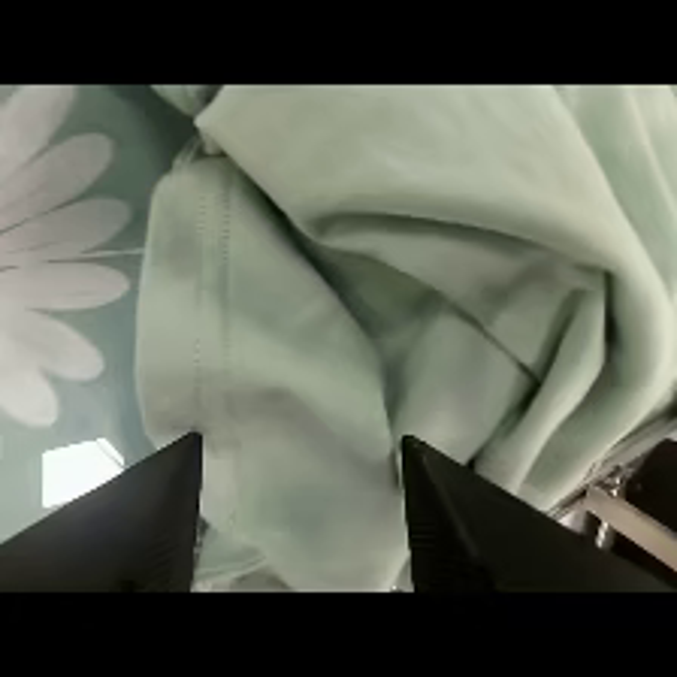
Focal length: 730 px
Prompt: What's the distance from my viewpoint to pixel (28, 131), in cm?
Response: ~18.4 cm

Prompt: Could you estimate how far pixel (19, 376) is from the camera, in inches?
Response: ~7.9 in

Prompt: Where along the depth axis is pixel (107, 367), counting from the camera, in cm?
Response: ~22.0 cm

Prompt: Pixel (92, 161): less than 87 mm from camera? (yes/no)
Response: no

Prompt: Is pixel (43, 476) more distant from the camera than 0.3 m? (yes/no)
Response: no

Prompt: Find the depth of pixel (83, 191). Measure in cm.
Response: ~19.9 cm

